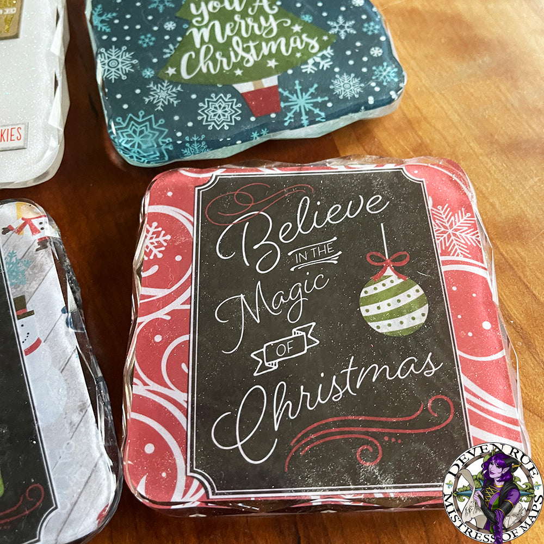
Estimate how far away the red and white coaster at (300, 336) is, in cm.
15.8
